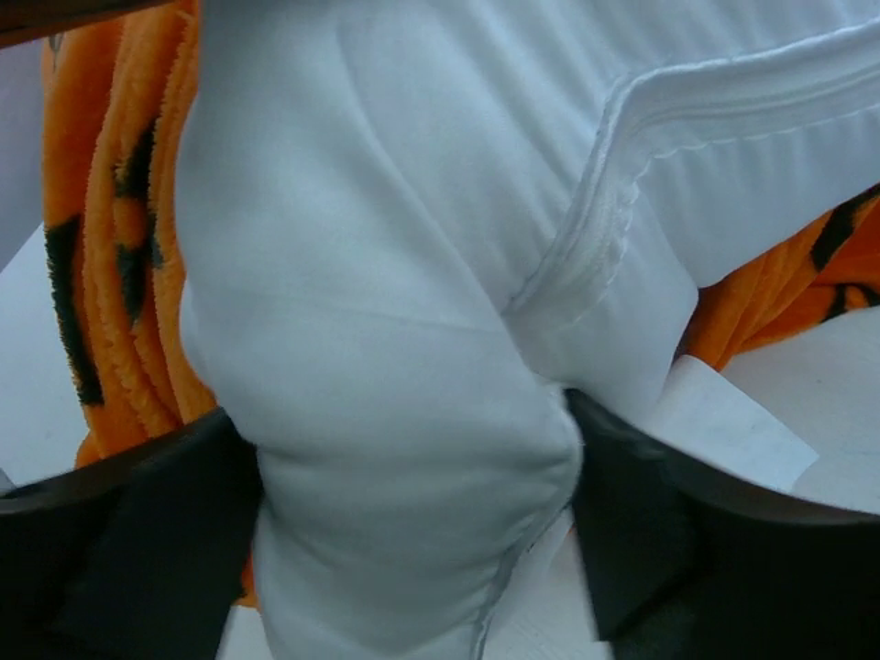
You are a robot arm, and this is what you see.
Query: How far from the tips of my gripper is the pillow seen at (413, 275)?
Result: The gap is 0.059 metres.
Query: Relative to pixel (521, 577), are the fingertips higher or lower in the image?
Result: The fingertips are higher in the image.
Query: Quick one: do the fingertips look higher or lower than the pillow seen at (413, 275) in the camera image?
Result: In the camera image, the fingertips appear lower than the pillow seen at (413, 275).
